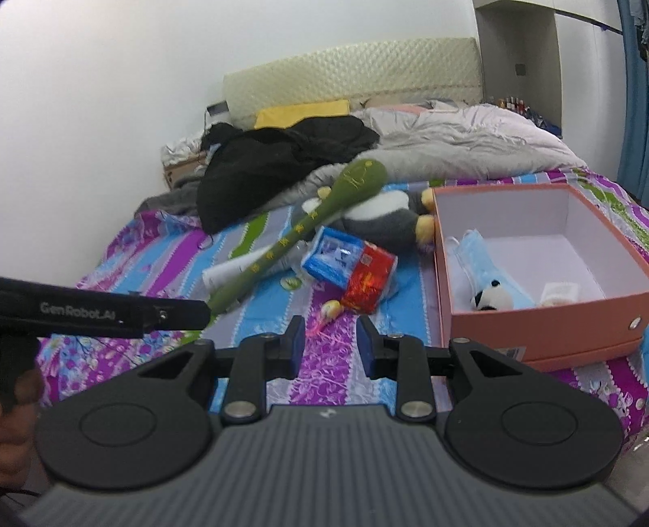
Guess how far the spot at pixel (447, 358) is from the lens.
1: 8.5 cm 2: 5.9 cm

1

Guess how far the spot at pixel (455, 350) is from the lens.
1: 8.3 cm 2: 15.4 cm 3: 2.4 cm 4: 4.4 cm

1

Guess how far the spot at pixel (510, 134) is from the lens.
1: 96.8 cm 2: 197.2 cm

1

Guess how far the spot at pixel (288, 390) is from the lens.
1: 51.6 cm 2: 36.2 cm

2

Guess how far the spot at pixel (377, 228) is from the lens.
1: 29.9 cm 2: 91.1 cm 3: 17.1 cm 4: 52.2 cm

4

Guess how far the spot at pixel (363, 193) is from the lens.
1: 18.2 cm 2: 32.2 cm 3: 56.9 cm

3

